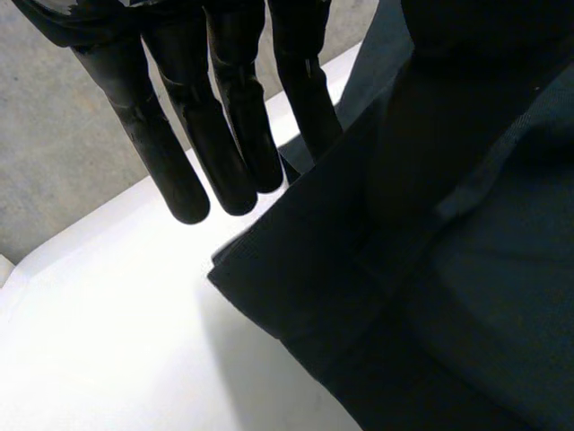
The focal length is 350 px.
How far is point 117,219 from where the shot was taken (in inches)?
19.32

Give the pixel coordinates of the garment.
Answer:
(431,295)

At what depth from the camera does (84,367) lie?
24.3 centimetres

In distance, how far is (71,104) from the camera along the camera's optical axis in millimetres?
552

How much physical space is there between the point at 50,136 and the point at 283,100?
37.9 cm

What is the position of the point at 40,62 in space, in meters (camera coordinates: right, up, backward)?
(-0.368, 0.233, -0.520)

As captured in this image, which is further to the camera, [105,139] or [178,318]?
[105,139]

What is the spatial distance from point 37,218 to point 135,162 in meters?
0.19

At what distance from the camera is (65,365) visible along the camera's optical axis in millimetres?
259

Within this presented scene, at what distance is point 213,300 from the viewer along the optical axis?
23.5cm

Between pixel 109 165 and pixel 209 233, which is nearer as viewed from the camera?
pixel 209 233

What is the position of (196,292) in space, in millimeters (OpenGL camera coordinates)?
(-65, -52, -250)

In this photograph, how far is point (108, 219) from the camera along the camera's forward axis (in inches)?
20.41

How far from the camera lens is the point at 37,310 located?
369 mm

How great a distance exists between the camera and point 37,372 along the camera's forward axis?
27.0cm

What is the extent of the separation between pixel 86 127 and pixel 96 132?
0.052 feet

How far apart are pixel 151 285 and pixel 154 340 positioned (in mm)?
72

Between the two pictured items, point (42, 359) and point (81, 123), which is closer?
point (42, 359)
